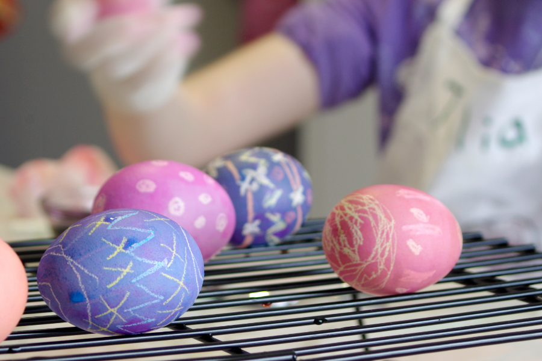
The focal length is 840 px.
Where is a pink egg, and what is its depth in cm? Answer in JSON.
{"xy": [174, 199], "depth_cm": 33.3}
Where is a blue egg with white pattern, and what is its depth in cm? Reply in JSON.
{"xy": [121, 272], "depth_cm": 27.9}
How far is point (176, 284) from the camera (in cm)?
27.9
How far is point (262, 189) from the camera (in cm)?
36.1
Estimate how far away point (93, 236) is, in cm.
28.5
